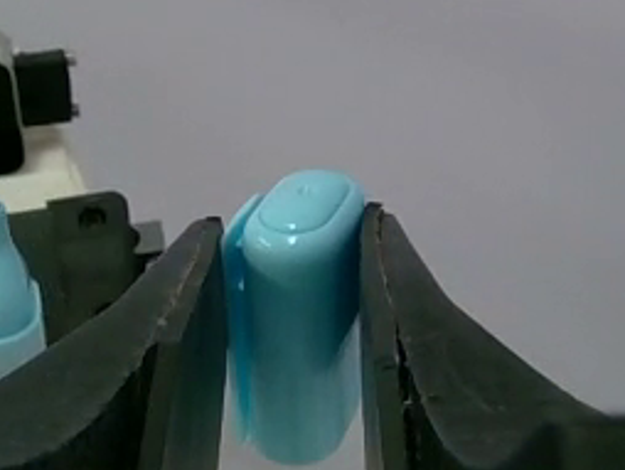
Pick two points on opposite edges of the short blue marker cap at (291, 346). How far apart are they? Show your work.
True span ≈ 4.5 cm
Opposite edges: (290, 463), (294, 173)
Span in pixels = √((294 − 290)² + (463 − 173)²) = 290 px
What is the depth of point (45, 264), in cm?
26.9
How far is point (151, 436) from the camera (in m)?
0.085
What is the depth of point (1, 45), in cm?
29.8
